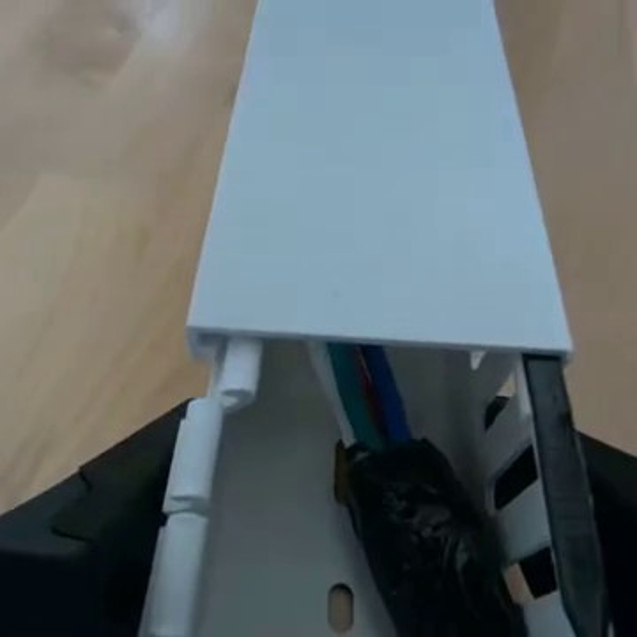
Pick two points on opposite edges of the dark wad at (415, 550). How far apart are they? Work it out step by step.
True span: about 2.0 cm
Edges: (371, 570), (491, 518)
Span in the image = sqrt((491 - 371)^2 + (570 - 518)^2) = 131 px
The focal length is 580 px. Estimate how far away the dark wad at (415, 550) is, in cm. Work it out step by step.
Depth = focal length * true span / span in the image = 580 * 2.0 / 131 = 8.9 cm
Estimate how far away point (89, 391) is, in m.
0.126
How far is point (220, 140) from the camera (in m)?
0.174
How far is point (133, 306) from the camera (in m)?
0.139
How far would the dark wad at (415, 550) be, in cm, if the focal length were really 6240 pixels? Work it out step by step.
Depth = focal length * true span / span in the image = 6240 * 2.0 / 131 = 95.3 cm
